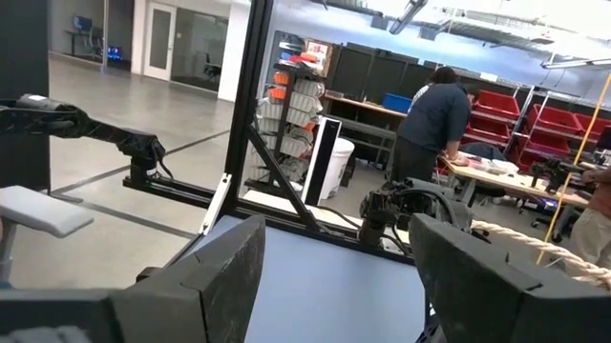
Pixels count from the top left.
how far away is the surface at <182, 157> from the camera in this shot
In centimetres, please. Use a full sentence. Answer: From the viewpoint of this photo, the surface at <182, 157> is 312 cm away.
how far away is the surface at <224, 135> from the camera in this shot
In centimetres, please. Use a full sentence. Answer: From the viewpoint of this photo, the surface at <224, 135> is 410 cm away.
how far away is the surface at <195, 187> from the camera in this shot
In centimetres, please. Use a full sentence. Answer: From the viewpoint of this photo, the surface at <195, 187> is 80 cm away.
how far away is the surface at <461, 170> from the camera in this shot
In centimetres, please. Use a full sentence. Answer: From the viewpoint of this photo, the surface at <461, 170> is 227 cm away.
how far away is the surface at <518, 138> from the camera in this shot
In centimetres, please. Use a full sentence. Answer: From the viewpoint of this photo, the surface at <518, 138> is 360 cm away.
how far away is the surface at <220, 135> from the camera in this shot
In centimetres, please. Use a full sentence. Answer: From the viewpoint of this photo, the surface at <220, 135> is 405 cm away.
